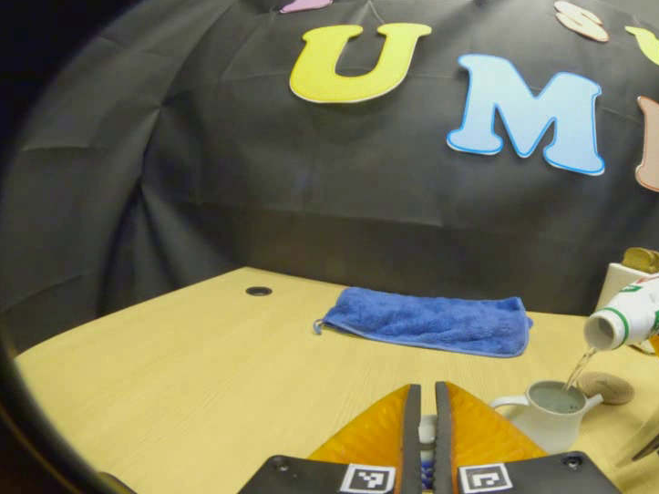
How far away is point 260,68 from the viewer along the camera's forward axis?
0.688 meters

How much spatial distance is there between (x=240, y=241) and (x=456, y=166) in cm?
61.8

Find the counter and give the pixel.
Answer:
(204, 381)

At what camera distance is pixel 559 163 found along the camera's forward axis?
523 millimetres

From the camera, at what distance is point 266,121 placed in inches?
28.08

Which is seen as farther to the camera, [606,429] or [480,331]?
[480,331]

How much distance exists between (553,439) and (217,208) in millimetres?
886

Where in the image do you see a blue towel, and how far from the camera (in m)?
(426,323), 0.477 m

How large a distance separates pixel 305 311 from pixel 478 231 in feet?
1.423

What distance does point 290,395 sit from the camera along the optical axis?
11.83 inches

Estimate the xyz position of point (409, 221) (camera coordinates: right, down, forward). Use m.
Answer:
(0.185, -0.068, 0.670)

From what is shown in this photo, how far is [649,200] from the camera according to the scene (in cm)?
42.8

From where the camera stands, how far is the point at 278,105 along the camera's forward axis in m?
0.697

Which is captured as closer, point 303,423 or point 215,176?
point 303,423

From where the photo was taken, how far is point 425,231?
0.661 meters

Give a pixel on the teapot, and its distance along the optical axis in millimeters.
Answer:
(552, 413), 148 millimeters

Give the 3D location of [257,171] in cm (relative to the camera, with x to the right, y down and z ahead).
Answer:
(-20.4, -22.1, 75.0)

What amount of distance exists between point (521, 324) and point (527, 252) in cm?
24.0

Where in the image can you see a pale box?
[621,283]

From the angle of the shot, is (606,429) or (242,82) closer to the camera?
(606,429)

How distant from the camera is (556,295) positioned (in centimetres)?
56.7
